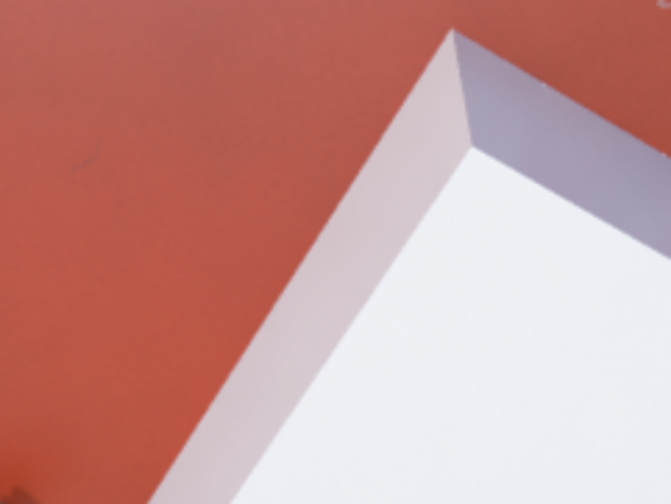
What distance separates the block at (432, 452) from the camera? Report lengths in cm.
13.4
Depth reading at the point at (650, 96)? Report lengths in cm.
15.6
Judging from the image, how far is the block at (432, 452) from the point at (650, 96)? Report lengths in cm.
5.3
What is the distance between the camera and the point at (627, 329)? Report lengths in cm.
12.7
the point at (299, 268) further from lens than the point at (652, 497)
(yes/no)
Yes.
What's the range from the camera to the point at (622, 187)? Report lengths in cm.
13.6
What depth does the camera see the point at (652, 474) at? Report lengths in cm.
13.5
